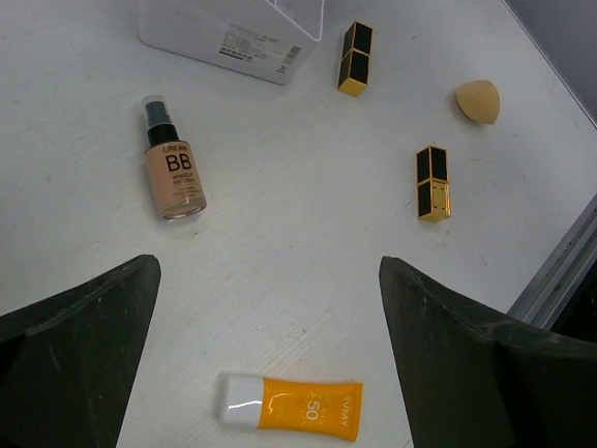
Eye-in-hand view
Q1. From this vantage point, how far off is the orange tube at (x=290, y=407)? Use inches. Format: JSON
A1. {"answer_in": 11.9}

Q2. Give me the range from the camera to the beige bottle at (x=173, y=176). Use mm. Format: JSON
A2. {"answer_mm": 294}

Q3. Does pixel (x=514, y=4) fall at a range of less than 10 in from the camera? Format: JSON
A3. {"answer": false}

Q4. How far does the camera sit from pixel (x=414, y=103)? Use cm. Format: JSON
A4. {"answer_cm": 45.4}

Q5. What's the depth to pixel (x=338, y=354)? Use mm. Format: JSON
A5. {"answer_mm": 348}

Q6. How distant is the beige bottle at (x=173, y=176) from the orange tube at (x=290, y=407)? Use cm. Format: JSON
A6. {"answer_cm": 19.1}

